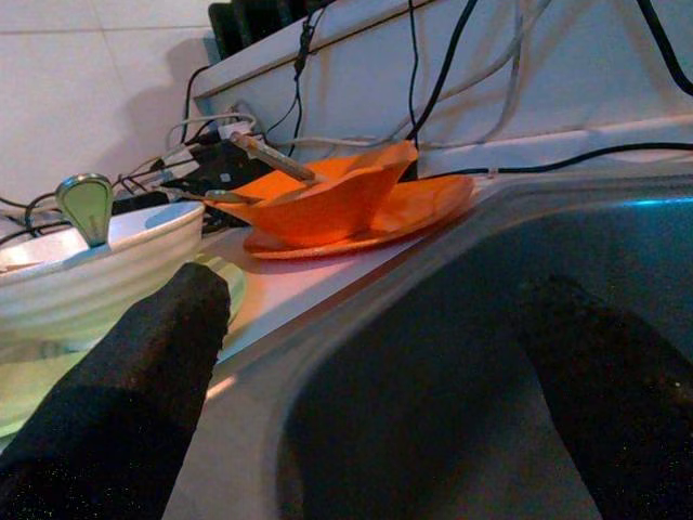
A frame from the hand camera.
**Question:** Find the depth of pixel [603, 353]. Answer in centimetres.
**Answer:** 7.4 cm

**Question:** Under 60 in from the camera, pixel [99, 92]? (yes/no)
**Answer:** Yes

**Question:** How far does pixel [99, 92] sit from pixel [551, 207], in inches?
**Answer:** 29.1 in

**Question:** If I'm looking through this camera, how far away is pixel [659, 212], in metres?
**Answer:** 0.314 m

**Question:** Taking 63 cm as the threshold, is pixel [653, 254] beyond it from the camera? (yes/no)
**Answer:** No

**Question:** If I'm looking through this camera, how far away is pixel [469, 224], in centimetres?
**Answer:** 35.2 cm

